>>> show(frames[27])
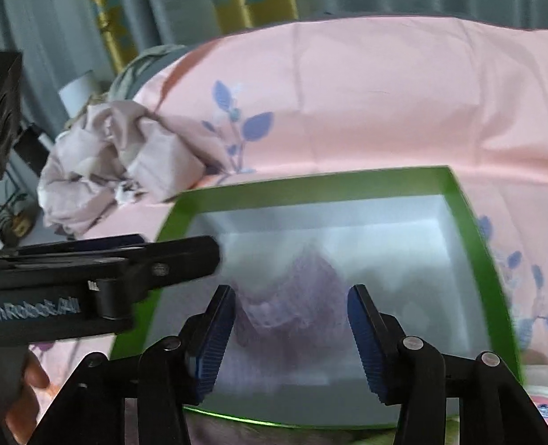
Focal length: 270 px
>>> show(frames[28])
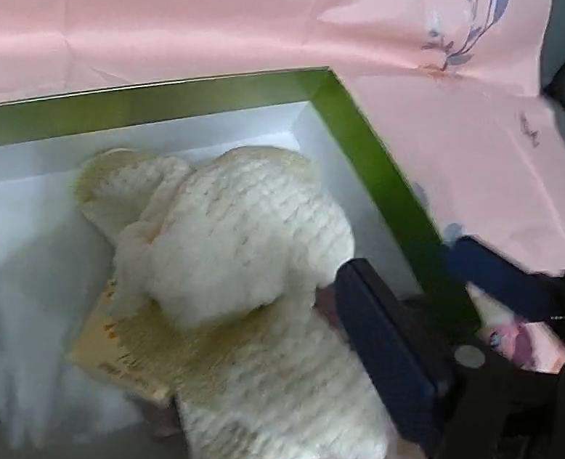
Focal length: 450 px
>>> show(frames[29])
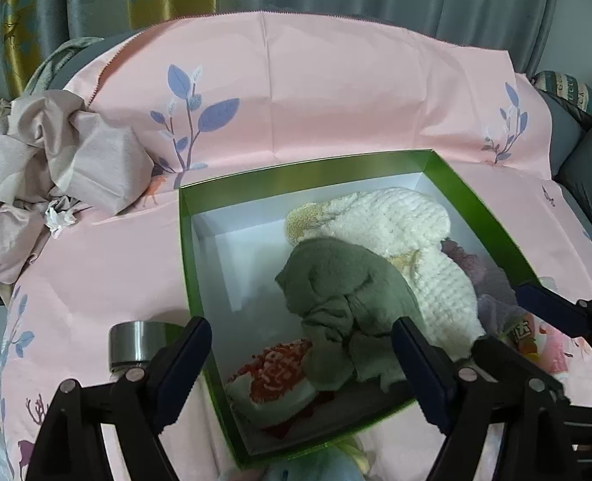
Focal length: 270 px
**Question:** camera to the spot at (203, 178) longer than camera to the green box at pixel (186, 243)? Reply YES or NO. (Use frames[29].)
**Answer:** YES.

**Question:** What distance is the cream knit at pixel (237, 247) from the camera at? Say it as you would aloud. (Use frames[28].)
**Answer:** Sixteen centimetres.

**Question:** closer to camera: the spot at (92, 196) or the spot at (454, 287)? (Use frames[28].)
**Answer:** The spot at (92, 196).

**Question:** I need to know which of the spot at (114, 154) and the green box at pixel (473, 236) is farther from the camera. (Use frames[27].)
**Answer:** The spot at (114, 154).

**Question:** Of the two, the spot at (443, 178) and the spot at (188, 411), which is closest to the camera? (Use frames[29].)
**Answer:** The spot at (188, 411).

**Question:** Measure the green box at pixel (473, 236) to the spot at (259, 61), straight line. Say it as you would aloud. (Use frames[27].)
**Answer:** Thirty-five centimetres.

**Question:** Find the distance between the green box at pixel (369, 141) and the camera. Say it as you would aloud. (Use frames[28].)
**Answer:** Twenty-eight centimetres.

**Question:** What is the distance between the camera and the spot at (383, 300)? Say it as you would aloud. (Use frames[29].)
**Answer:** Fourteen centimetres.

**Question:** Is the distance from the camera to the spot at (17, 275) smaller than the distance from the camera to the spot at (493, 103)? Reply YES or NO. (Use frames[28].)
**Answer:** YES.

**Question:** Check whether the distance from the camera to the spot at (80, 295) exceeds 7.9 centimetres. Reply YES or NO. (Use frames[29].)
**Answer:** YES.

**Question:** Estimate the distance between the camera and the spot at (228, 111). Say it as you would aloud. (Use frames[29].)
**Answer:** Thirty-one centimetres.

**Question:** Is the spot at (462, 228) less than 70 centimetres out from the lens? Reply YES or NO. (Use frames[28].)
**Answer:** YES.

